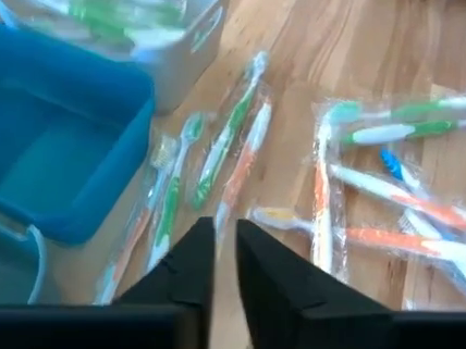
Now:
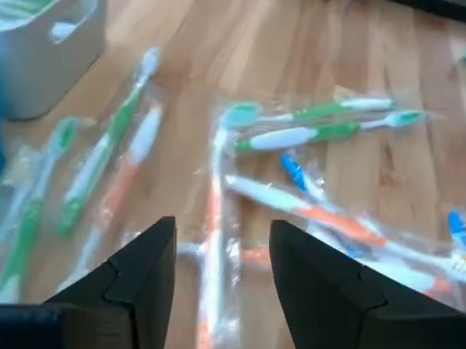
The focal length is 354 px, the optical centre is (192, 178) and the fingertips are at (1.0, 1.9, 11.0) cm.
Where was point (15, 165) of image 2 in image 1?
[159, 151]
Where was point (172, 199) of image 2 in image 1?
[282, 183]
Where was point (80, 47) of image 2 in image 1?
[204, 53]
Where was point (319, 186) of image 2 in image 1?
[415, 177]
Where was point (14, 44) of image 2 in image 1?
[169, 55]
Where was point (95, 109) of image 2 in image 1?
[215, 104]
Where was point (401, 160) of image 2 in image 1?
out of view
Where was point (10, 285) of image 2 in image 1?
[164, 241]
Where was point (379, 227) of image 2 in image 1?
out of view
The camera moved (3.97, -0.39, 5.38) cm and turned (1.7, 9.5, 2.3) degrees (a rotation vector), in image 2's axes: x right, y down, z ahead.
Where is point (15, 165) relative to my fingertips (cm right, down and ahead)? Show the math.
Same point in image 1: (159, 151)
Lens distortion: small
Corrected for the turn = (159, 151) rotated by (-1.7, -9.5, -2.3) degrees = (98, 163)
Parallax in x = 98 - 15 = 83 px
Pixels from centre = 98 - 192 = -94 px
Depth = (focal length * move right - pixels from centre * move ahead) / parallax = (354 * 3.97 - (-94) * 5.38) / 83 = (1405.38 - (-505.72)) / 83 = 1911.1 / 83 = 23.0 cm
Right of the camera = (x - centre x) * depth / focal length = (15 - 192) * 23.0 / 354 = -11.5 cm
Down from the camera = (y - centre y) * depth / focal length = (165 - 178) * 23.0 / 354 = -0.8 cm
From the fingertips = (right, down, depth) - fingertips = (-11.5, -0.8, 23.0) - (1.0, 1.9, 11.0) = (-12.5, -2.7, 12.0) cm
Between the fingers? no
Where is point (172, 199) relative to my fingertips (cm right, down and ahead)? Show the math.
Same point in image 1: (282, 183)
Lens distortion: small
Corrected for the turn = (282, 183) rotated by (-1.7, -9.5, -2.3) degrees = (222, 191)
Parallax in x = 222 - 172 = 50 px
Pixels from centre = 222 - 192 = 30 px
Depth = (focal length * move right - pixels from centre * move ahead) / parallax = (354 * 3.97 - 30 * 5.38) / 50 = (1405.38 - 161.4) / 50 = 1243.98 / 50 = 24.9 cm
Right of the camera = (x - centre x) * depth / focal length = (172 - 192) * 24.9 / 354 = -1.4 cm
Down from the camera = (y - centre y) * depth / focal length = (199 - 178) * 24.9 / 354 = 1.5 cm
From the fingertips = (right, down, depth) - fingertips = (-1.4, 1.5, 24.9) - (1.0, 1.9, 11.0) = (-2.4, -0.4, 13.9) cm
Between the fingers? no
